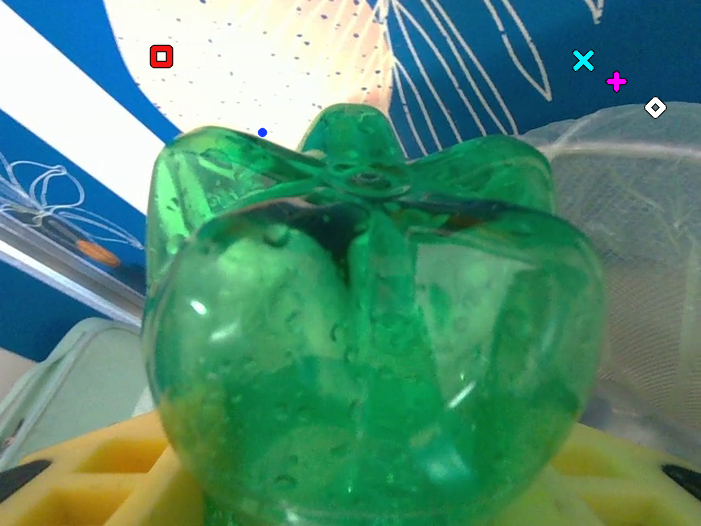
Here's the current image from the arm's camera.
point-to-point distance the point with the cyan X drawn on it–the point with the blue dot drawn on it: 0.184 m.
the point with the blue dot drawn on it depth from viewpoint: 0.280 m.
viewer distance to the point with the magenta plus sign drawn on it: 0.186 m.
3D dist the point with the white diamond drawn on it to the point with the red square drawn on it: 0.249 m.
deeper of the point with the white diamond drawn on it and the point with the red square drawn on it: The point with the red square drawn on it.
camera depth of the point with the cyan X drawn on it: 0.183 m.
